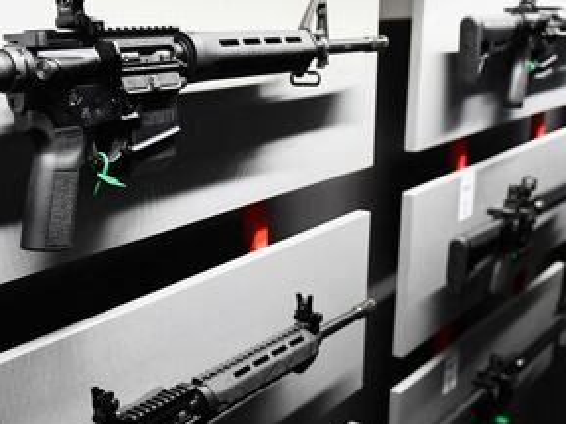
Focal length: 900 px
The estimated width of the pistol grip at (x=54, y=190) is 0.05 m.
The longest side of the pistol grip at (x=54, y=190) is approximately 0.12 m.
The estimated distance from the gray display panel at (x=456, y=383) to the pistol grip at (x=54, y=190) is 1.18 m.
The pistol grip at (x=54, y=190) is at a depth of 0.85 m.
